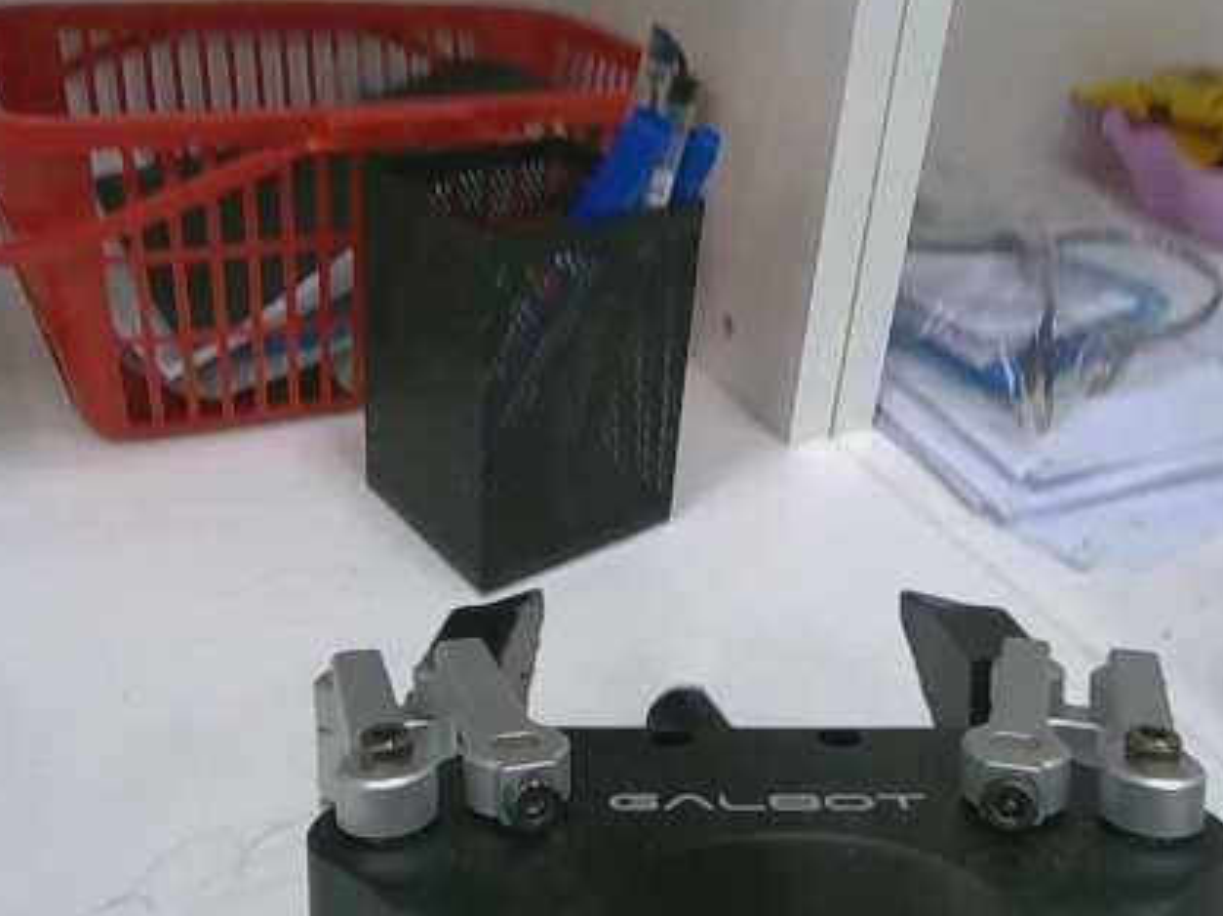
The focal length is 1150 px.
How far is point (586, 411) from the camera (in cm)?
32.5
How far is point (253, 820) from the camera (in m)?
0.252
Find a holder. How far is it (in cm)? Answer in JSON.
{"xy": [531, 355], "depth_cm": 30.4}
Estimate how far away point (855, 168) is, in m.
0.380
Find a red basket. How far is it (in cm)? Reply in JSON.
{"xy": [220, 194], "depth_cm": 33.1}
